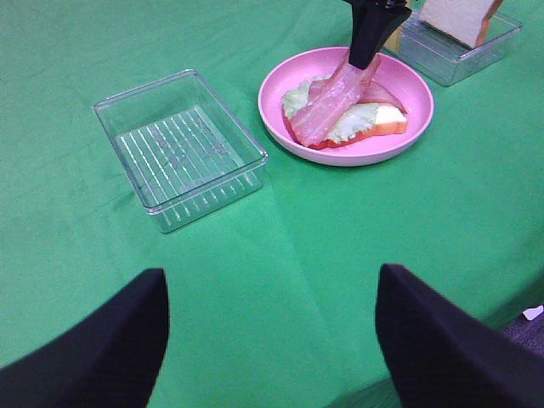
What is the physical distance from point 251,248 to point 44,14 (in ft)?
2.053

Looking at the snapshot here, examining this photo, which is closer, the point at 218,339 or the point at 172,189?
the point at 218,339

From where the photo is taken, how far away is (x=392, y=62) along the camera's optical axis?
1.828 ft

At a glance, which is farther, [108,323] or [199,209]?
[199,209]

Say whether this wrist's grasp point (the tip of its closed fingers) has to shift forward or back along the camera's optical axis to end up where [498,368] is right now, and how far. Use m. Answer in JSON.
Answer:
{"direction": "back", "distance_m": 0.052}

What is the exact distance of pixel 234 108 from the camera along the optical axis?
21.95 inches

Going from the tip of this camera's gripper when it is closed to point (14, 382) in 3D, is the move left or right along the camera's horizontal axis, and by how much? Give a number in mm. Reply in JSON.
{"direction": "left", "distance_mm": 40}

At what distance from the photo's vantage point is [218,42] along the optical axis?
666 mm

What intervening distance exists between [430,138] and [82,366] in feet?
1.628

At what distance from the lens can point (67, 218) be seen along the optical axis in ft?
1.479

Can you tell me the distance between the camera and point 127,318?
9.0 cm

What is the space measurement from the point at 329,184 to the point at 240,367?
0.700 feet

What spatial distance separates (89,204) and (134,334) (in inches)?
15.94

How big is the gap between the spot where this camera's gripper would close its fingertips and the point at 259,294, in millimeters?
272

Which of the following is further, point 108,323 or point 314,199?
point 314,199

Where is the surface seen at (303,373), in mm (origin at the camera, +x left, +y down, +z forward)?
(-27, 151, 338)

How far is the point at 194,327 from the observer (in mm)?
366

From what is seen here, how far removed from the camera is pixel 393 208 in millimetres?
441

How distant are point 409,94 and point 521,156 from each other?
0.482 ft

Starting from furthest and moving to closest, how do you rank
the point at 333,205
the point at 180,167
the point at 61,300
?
the point at 180,167
the point at 333,205
the point at 61,300

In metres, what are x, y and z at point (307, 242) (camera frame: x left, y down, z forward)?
(-0.037, 0.057, 0.417)

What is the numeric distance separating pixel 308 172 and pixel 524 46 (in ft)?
1.330

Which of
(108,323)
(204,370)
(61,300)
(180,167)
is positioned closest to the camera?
(108,323)

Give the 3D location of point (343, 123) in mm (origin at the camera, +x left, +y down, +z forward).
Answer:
(-86, -72, 490)

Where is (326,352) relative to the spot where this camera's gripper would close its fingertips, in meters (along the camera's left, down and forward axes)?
(-0.047, 0.106, 0.228)

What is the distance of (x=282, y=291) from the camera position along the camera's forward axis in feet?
1.263

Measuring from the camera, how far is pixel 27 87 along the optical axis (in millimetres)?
609
